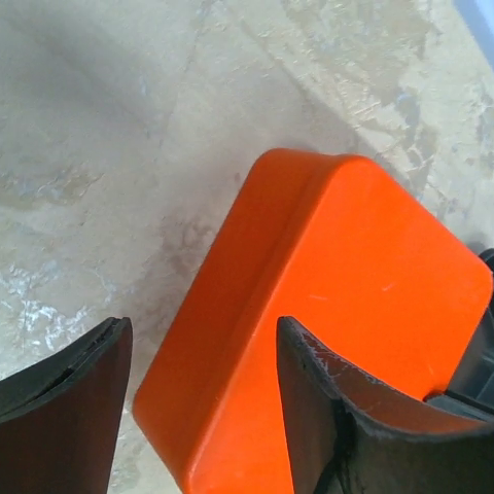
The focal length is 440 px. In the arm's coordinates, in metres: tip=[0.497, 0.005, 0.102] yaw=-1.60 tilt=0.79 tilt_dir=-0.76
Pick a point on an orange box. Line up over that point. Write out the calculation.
Orange box: at (332, 254)
Spot straight below the gripper: (110, 262)
Gap right in the picture ≈ 0.085 m
Gap up in the picture ≈ 0.006 m
Picture right, in the arm's axes = (cos(yaw), sin(yaw)) = (cos(-1.60), sin(-1.60)) = (-0.029, -1.000)
Picture up, in the arm's axes = (-sin(yaw), cos(yaw)) = (1.000, -0.029)
Move = gap right × picture right + gap up × picture up = 0.085 × (-0.029, -1.000) + 0.006 × (1.000, -0.029) = (0.004, -0.085) m
Target = tip + move = (0.497, 0.005) + (0.004, -0.085) = (0.501, -0.080) m
Length of the move = √(0.004² + (-0.085)²) = 0.085 m
Lined up before the move (within 0.02 m)? 0.085 ≥ 0.02, so no
